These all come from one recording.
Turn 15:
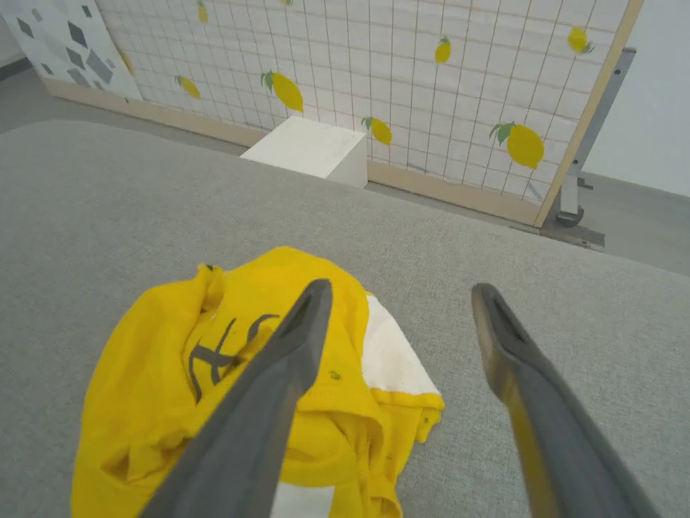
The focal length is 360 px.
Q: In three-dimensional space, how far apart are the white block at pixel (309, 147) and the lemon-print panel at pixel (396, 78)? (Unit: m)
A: 0.249
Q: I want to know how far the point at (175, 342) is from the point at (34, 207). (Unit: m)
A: 0.312
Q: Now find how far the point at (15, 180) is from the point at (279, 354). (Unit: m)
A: 0.500
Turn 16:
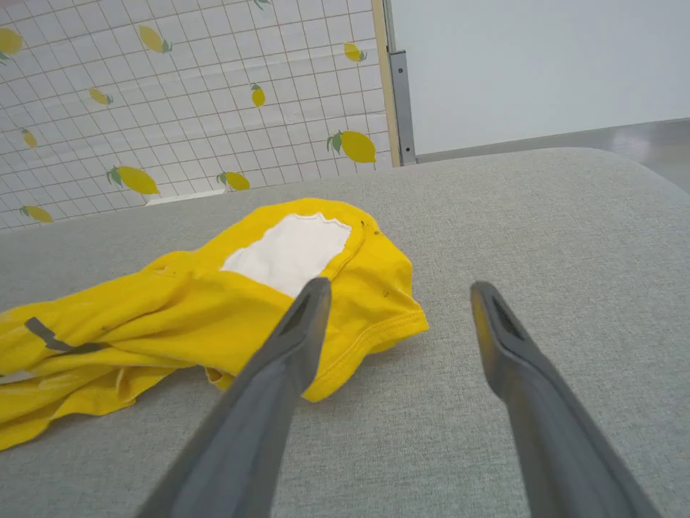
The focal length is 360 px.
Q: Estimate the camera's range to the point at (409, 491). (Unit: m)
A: 0.160
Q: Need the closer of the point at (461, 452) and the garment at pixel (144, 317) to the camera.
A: point at (461, 452)
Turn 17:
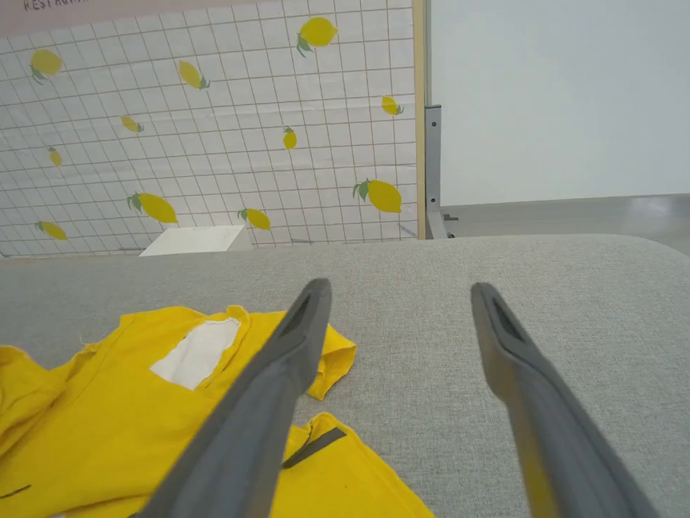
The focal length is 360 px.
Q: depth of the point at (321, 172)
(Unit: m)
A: 0.844
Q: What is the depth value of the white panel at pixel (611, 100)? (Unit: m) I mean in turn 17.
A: 0.818
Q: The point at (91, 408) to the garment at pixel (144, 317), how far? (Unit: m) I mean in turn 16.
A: 0.070
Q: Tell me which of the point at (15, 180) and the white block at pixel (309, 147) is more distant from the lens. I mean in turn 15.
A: white block at pixel (309, 147)
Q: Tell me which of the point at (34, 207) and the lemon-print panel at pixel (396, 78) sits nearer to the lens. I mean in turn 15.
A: point at (34, 207)
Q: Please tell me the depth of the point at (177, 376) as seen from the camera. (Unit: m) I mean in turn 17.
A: 0.261
